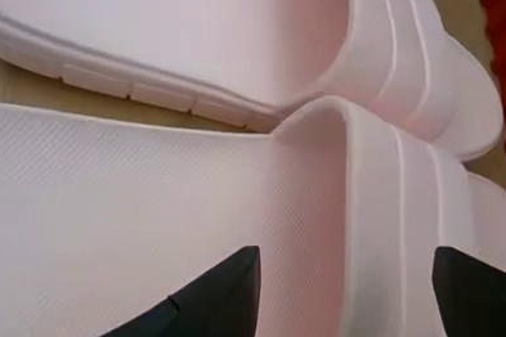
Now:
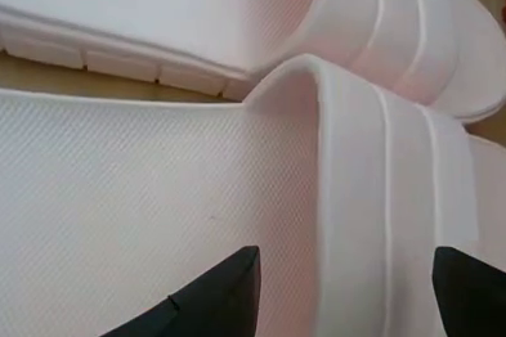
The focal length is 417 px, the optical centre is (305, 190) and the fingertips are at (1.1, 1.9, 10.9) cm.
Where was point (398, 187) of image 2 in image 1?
[408, 212]
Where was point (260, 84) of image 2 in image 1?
[288, 119]
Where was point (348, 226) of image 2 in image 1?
[367, 243]
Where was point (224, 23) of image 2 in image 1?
[251, 64]
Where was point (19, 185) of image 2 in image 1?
[64, 198]
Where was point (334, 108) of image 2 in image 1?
[359, 141]
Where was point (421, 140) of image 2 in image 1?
[428, 172]
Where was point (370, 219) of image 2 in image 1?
[385, 238]
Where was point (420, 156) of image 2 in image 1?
[426, 186]
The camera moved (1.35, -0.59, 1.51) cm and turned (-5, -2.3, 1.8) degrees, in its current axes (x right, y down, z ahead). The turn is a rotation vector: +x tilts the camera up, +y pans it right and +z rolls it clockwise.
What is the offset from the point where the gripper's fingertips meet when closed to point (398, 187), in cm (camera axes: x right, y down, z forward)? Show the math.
Match in image 1: (408, 212)
Lens distortion: small
With the camera's turn undone = (408, 212) rotated by (5, 2.3, -1.8) degrees = (426, 172)
Parallax in x = 426 − 398 = 28 px
Pixels from centre = 426 − 305 = 121 px
Depth = (focal length × move right − pixels from centre × move ahead) ÷ parallax = (417 × 1.35 − 121 × 1.51) ÷ 28 = (562.95 − 182.71) ÷ 28 = 380.24 ÷ 28 = 13.6 cm
Right of the camera = (x − centre x) × depth ÷ focal length = (398 − 305) × 13.6 ÷ 417 = 3.0 cm
Down from the camera = (y − centre y) × depth ÷ focal length = (187 − 190) × 13.6 ÷ 417 = -0.1 cm
Offset = (right, down, depth) − fingertips = (3.0, -0.1, 13.6) − (1.1, 1.9, 10.9) = (1.9, -2.0, 2.7) cm
If I closed now, would that point be between the fingertips? no
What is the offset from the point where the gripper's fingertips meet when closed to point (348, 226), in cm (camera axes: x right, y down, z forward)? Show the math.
Match in image 1: (367, 243)
Lens distortion: small
With the camera's turn undone = (367, 243) rotated by (5, 2.3, -1.8) degrees = (385, 204)
Parallax in x = 385 − 348 = 37 px
Pixels from centre = 385 − 305 = 80 px
Depth = (focal length × move right − pixels from centre × move ahead) ÷ parallax = (417 × 1.35 − 80 × 1.51) ÷ 37 = (562.95 − 120.8) ÷ 37 = 442.15 ÷ 37 = 11.9 cm
Right of the camera = (x − centre x) × depth ÷ focal length = (348 − 305) × 11.9 ÷ 417 = 1.2 cm
Down from the camera = (y − centre y) × depth ÷ focal length = (226 − 190) × 11.9 ÷ 417 = 1.0 cm
Offset = (right, down, depth) − fingertips = (1.2, 1.0, 11.9) − (1.1, 1.9, 10.9) = (0.1, -0.9, 1.0) cm
If I closed now, would that point be between the fingertips? maybe
